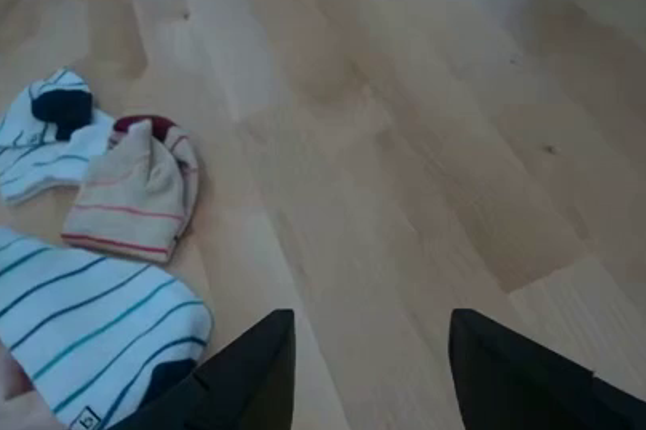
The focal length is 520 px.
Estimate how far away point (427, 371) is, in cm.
22.4
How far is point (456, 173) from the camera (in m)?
0.270
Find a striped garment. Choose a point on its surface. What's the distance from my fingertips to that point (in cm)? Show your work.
Where the fingertips would meet: at (374, 330), depth ≈ 10.9 cm
Striped garment: at (96, 318), depth ≈ 25.2 cm
Forward = object depth − fingertip depth = 25.2 − 10.9 = 14.3 cm
Right of the fingertips ≈ -12.1 cm
Down from the fingertips ≈ 1.9 cm
Distance = √(forward² + right² + down²) = √(14.3² + (-12.1)² + 1.9²) = 18.8 cm
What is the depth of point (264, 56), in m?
0.353
